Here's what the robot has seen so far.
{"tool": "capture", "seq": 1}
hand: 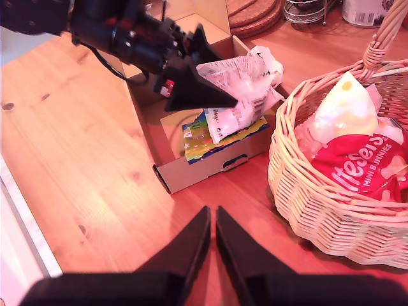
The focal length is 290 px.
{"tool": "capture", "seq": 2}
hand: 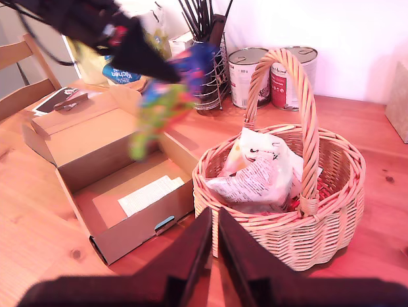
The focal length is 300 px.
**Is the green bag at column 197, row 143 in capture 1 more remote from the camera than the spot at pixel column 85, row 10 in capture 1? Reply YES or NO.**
YES.

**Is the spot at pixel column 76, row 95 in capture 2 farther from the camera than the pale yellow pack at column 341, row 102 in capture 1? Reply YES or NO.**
YES.

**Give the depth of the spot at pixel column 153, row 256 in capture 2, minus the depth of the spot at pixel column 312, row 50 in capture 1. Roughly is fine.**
-95 mm.

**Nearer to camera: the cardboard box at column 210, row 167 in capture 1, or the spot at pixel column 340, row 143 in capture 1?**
The spot at pixel column 340, row 143 in capture 1.

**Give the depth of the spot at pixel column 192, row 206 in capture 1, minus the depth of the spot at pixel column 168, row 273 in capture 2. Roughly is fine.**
284 mm.

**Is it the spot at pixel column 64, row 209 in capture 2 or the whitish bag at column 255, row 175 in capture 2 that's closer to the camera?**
The whitish bag at column 255, row 175 in capture 2.

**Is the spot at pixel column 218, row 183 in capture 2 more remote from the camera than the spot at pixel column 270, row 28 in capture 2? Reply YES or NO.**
NO.

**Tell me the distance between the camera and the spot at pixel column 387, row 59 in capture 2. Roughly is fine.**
612 mm.

